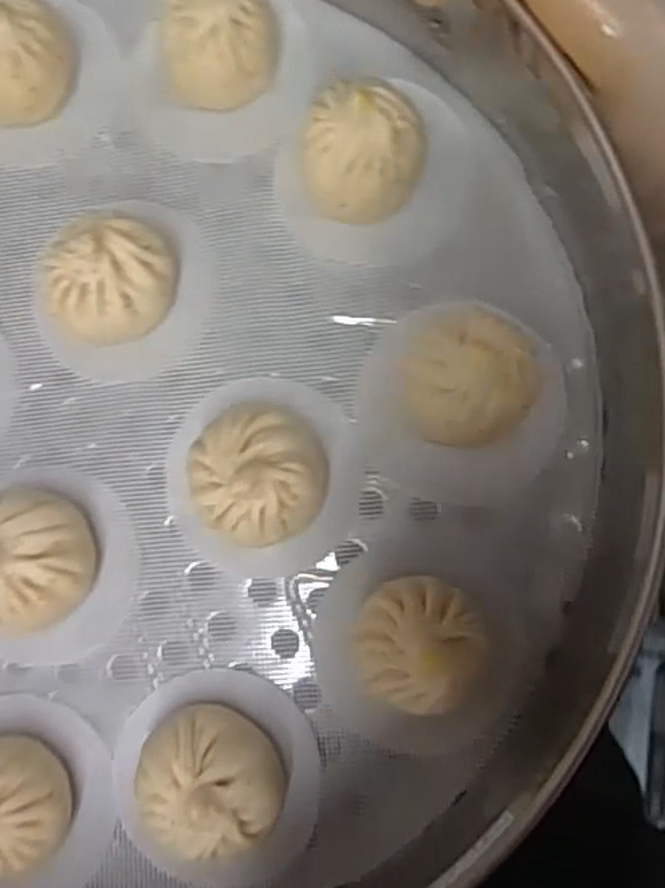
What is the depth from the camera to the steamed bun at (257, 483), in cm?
34.7
